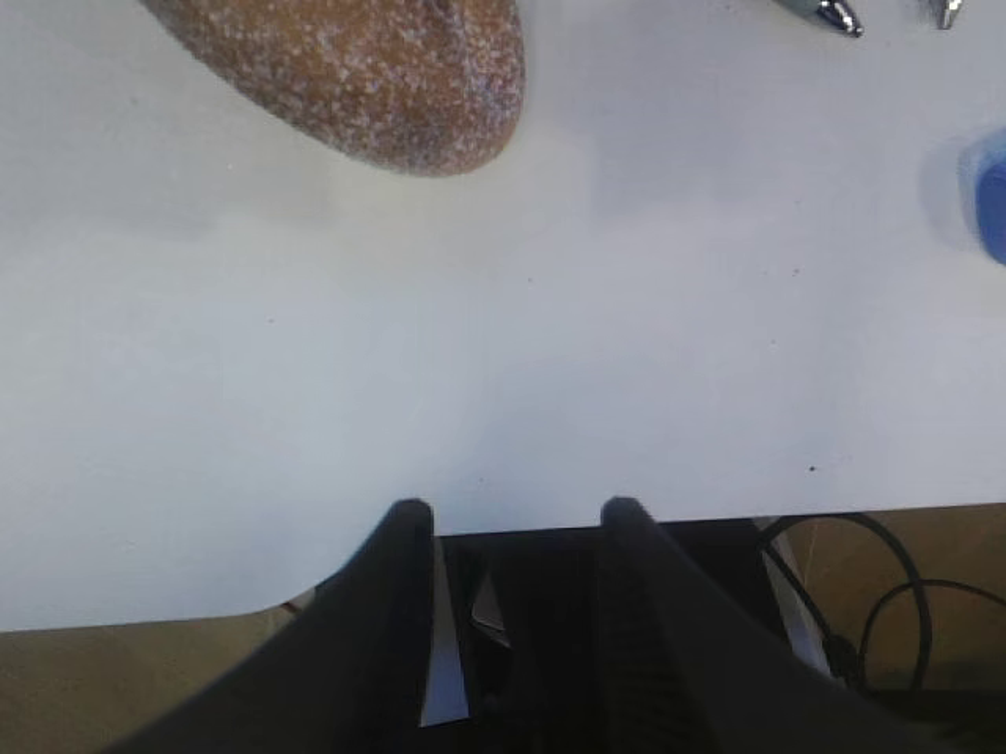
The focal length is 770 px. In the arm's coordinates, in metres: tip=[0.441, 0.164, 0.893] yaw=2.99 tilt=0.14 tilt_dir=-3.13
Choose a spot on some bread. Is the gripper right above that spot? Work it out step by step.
Bread: at (411, 85)
Going straight down, the gripper lands at: (460, 323)
Gap right in the image ≈ -0.013 m
Gap up in the image ≈ 0.068 m
Image right, in the arm's axes = (cos(yaw), sin(yaw)) = (cos(2.99), sin(2.99)) = (-0.989, 0.151)
Image up, in the arm's axes = (-sin(yaw), cos(yaw)) = (-0.151, -0.989)
Move = gap right × image right + gap up × image up = -0.013 × (-0.989, 0.151) + 0.068 × (-0.151, -0.989) = (0.003, -0.069) m
Goal = tip + move = (0.441, 0.164) + (0.003, -0.069) = (0.444, 0.095) m
Distance to move = √(0.003² + (-0.069)²) = 0.069 m
Lined up (within 0.02 m)? 0.069 ≥ 0.02, so no
